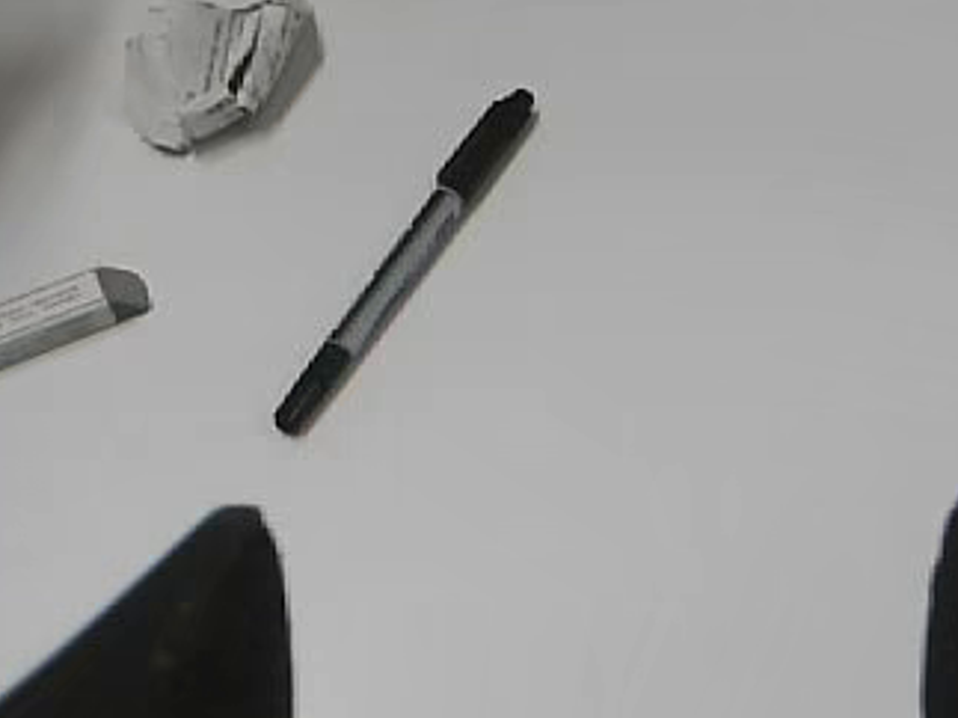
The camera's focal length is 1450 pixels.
<question>Is the fingertip distance to the black pen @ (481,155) shorter than 20 inches?</question>
<answer>yes</answer>
